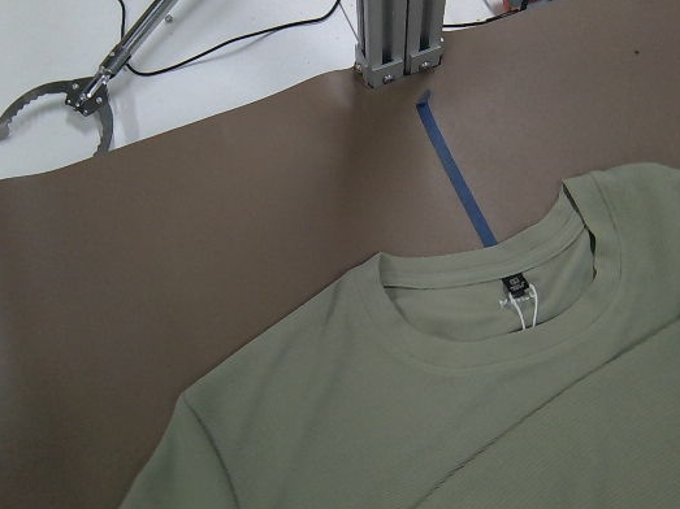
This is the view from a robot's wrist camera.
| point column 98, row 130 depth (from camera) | 635 mm. |
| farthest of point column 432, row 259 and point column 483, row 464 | Point column 432, row 259. |
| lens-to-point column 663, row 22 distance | 511 mm. |
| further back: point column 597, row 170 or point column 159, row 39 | Point column 159, row 39. |
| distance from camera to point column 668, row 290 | 418 mm. |
